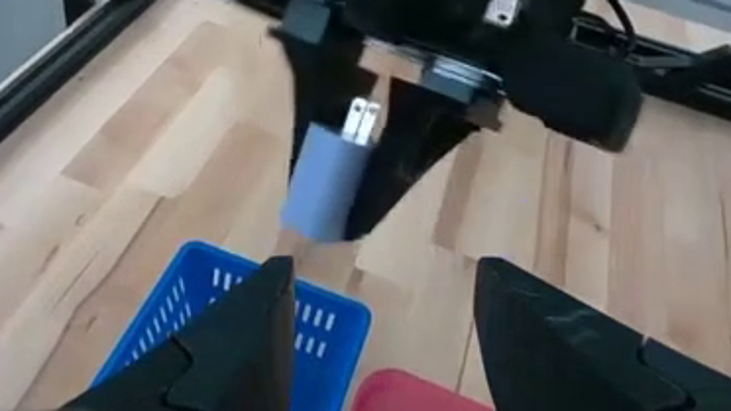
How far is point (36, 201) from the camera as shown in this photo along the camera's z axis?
441 millimetres

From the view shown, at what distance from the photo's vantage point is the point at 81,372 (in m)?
0.372

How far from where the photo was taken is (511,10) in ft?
0.715

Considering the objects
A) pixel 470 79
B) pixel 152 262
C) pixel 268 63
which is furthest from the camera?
pixel 268 63

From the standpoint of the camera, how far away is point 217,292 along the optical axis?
38.0 cm

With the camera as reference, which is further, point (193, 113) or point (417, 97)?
point (193, 113)

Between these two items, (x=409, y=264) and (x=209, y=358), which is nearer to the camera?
(x=209, y=358)

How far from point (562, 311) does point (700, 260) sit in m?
0.519

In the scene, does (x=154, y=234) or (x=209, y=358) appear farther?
(x=154, y=234)

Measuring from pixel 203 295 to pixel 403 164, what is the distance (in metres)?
0.187

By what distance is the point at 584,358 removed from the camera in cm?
7.2

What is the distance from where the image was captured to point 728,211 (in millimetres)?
587

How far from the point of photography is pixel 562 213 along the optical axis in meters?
0.543

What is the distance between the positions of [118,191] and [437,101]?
1.032 feet

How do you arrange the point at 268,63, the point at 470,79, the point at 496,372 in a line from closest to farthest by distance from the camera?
1. the point at 496,372
2. the point at 470,79
3. the point at 268,63

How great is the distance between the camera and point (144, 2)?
60.7 centimetres

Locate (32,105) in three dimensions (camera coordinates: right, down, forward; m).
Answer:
(-0.268, -0.081, 0.492)

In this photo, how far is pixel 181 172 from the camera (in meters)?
0.486

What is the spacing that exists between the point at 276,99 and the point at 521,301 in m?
0.499

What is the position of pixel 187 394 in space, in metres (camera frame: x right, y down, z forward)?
(-0.017, 0.018, 0.061)

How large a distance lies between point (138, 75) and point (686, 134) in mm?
532

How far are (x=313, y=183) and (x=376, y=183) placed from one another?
24mm

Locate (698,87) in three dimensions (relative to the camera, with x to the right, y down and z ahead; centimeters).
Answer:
(34.8, -12.4, 67.7)
